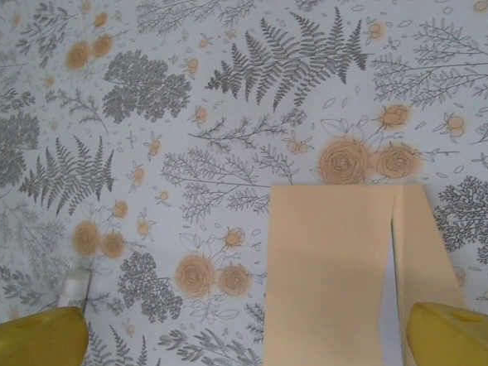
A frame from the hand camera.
How far are the gripper fingertips from the envelope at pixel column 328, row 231? Give it in cm. Say it as you would aloud. nineteen centimetres
Can you see if the white glue stick is left of the fingertips? True or false? true
Depth of the white glue stick from the viewer? Give it in cm. Say it as you would aloud. thirty-four centimetres
